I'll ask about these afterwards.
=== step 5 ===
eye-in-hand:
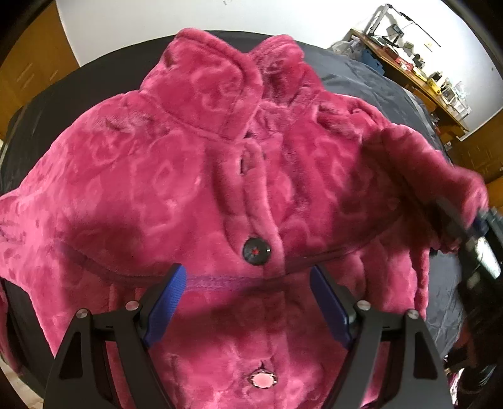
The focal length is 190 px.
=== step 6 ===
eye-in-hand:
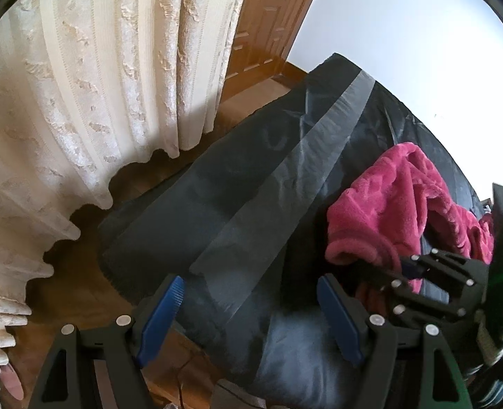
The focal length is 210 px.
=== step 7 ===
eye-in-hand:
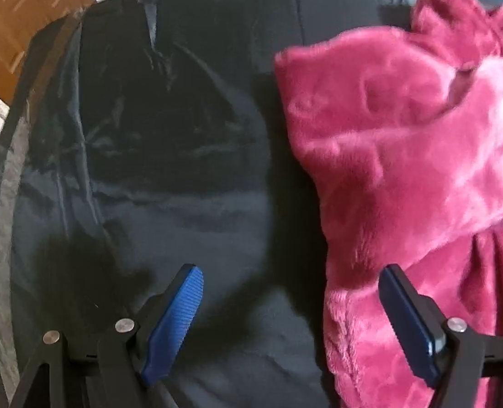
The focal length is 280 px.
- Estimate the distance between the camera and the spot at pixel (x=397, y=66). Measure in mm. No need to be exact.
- 145 millimetres
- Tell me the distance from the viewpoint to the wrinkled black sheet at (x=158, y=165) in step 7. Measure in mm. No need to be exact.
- 203 millimetres
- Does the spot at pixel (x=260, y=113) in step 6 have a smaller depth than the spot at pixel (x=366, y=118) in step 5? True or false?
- false
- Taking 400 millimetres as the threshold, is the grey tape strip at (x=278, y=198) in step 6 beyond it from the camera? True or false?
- false
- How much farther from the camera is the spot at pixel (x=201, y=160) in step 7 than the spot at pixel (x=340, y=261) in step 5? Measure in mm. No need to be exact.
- 56 millimetres
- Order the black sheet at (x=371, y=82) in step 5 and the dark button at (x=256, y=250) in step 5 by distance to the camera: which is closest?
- the dark button
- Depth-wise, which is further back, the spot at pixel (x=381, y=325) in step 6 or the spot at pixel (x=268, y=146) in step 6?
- the spot at pixel (x=268, y=146) in step 6
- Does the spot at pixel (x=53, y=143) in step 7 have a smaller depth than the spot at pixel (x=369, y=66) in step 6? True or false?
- true
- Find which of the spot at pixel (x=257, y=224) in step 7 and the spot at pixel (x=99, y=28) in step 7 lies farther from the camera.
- the spot at pixel (x=99, y=28) in step 7
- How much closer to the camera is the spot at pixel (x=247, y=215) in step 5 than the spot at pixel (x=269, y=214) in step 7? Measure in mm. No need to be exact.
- 52 millimetres
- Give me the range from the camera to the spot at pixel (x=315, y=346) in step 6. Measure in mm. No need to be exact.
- 140 millimetres
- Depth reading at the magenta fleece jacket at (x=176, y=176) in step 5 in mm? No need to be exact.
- 147 millimetres
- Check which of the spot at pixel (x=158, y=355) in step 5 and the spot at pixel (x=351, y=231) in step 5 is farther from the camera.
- the spot at pixel (x=351, y=231) in step 5
